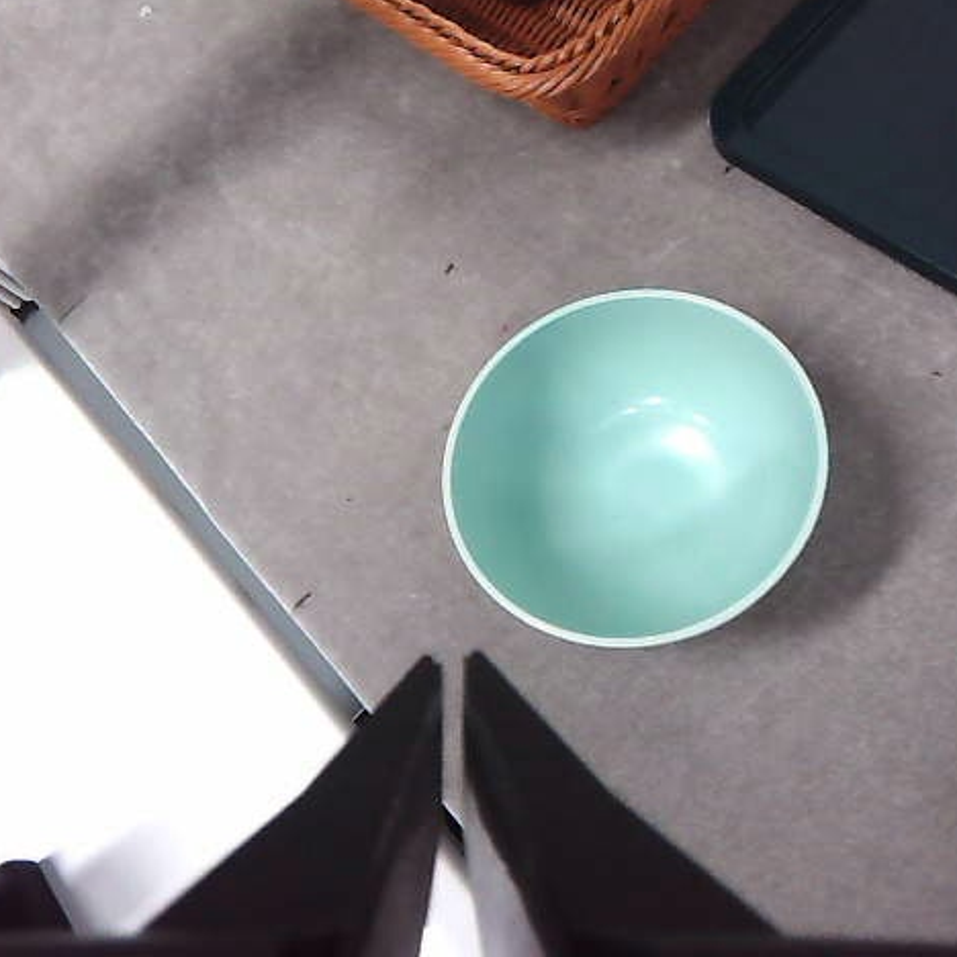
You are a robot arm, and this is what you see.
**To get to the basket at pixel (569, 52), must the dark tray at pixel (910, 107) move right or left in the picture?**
left

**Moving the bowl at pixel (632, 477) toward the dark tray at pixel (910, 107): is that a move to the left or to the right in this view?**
right

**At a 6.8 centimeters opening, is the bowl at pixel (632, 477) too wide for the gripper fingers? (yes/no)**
yes

